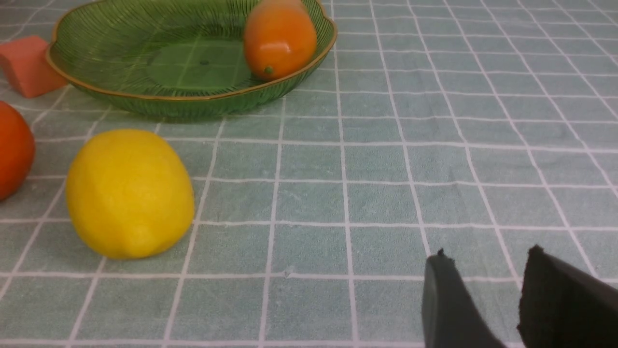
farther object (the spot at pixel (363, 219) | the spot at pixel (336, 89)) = the spot at pixel (336, 89)
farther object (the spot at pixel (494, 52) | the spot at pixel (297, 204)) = the spot at pixel (494, 52)
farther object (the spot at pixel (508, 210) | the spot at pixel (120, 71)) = the spot at pixel (120, 71)
